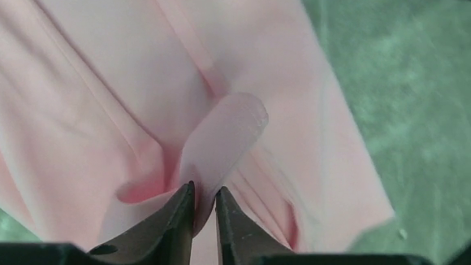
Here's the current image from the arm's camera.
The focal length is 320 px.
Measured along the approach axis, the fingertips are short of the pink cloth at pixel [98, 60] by 8.4cm.
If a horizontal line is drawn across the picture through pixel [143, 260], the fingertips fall above it.
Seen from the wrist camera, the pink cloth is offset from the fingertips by 6.7cm to the left.
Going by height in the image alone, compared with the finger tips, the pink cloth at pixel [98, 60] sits higher.
